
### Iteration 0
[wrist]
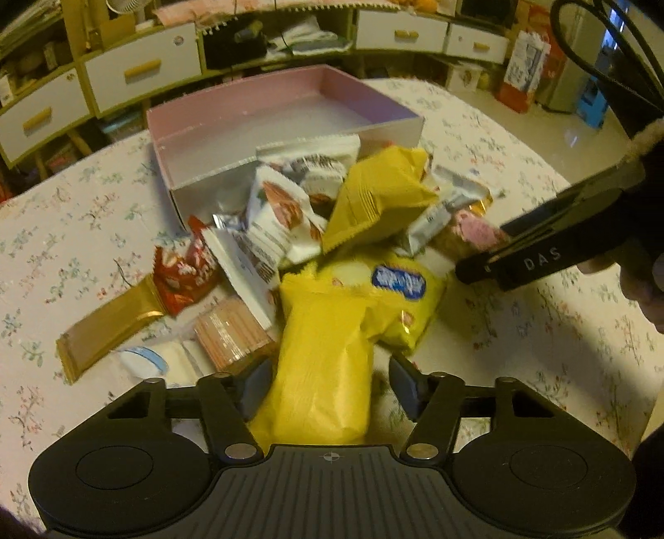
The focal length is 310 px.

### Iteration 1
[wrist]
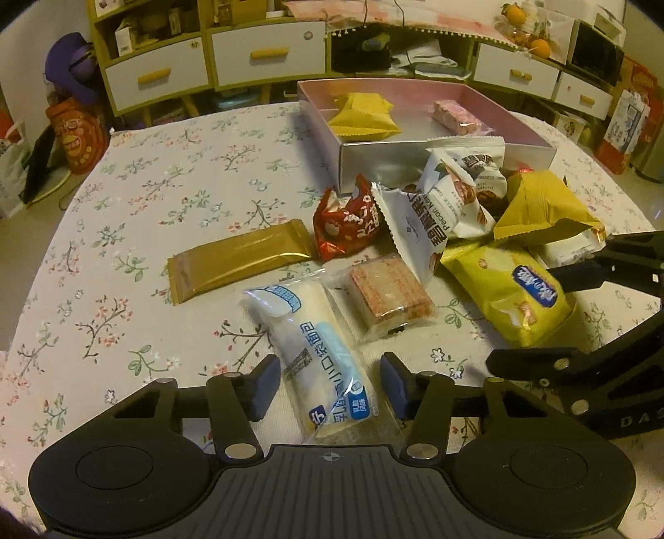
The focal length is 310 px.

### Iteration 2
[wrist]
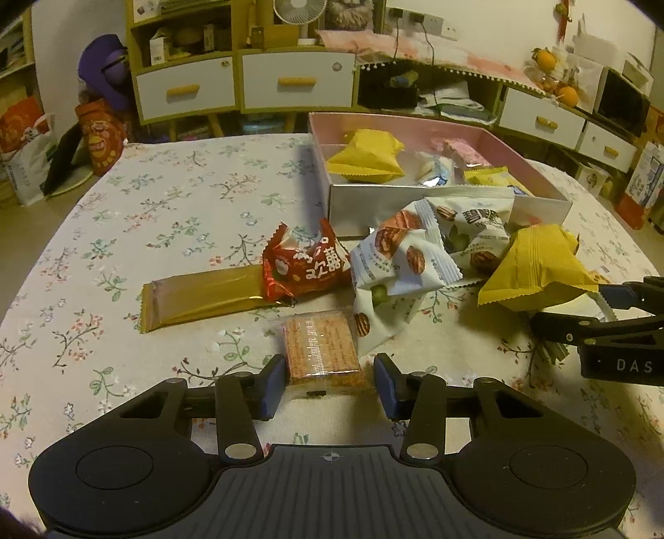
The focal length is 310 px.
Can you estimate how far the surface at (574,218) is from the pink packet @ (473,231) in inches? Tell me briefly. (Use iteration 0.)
Looks like 4.0 in.

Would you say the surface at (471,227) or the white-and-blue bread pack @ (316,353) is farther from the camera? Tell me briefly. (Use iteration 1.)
Farther: the surface at (471,227)

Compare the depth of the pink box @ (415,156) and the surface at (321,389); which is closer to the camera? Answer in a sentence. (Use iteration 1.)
The surface at (321,389) is nearer.

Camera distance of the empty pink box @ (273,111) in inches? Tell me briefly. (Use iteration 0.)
Somewhere near 13.7 in.

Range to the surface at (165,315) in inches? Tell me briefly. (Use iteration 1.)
Around 7.2 in.

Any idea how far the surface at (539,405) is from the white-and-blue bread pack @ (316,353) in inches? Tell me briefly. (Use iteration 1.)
Roughly 3.9 in in a straight line.

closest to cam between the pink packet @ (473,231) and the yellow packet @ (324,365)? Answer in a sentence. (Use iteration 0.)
The yellow packet is closest.

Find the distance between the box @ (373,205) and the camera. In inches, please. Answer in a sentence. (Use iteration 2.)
Its depth is about 8.6 in.

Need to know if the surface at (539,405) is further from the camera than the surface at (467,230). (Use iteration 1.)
No

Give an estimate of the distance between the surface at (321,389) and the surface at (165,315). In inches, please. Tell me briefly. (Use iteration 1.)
About 4.6 in.

